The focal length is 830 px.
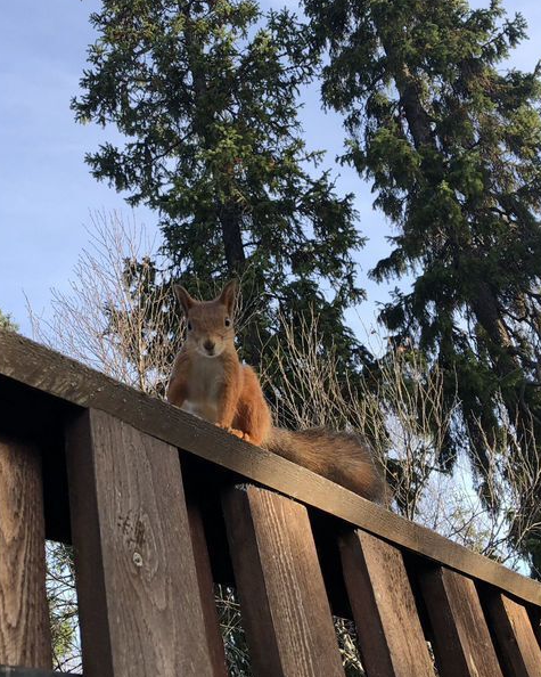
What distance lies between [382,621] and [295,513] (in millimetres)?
320

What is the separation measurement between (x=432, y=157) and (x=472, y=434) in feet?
17.0

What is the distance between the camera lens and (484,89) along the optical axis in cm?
1683

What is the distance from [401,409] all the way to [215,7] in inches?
369

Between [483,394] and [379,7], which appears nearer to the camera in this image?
[483,394]

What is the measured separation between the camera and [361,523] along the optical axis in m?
1.83

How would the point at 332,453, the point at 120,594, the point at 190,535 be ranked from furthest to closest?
1. the point at 332,453
2. the point at 190,535
3. the point at 120,594

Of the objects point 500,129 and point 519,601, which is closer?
point 519,601

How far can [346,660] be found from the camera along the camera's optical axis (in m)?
9.02

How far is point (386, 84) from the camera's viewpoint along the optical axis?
17117 mm

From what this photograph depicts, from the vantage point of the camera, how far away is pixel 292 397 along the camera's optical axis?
11.5 m

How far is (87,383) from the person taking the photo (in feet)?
3.98

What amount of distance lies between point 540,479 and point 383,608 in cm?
1197

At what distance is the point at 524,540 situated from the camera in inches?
466

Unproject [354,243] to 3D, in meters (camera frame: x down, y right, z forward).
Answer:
(-1.73, 1.52, 15.22)

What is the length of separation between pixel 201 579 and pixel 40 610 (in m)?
0.41

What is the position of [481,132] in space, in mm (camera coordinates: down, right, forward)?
(-4044, 4127, 16571)

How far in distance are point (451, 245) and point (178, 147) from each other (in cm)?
545

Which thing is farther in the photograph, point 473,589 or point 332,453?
point 332,453

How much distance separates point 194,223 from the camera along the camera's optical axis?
14.6m

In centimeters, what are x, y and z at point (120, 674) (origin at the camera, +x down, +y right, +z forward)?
(41, -19, 102)

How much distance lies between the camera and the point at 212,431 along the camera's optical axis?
1469 millimetres

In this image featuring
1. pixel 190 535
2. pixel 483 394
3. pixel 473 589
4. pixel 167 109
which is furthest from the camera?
pixel 167 109
